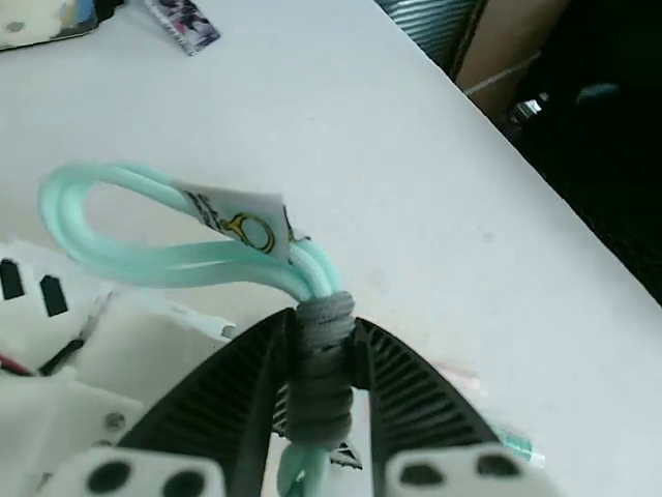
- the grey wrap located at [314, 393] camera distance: 12.4 centimeters
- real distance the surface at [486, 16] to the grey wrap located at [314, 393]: 131.7 centimeters
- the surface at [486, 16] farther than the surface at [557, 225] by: 70.0 centimeters
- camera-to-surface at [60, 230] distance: 13.1 centimeters
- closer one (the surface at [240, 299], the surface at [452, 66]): the surface at [240, 299]
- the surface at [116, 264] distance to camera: 13.3 centimeters
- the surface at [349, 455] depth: 34.0 centimeters
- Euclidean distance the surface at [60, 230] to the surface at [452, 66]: 140.0 centimeters
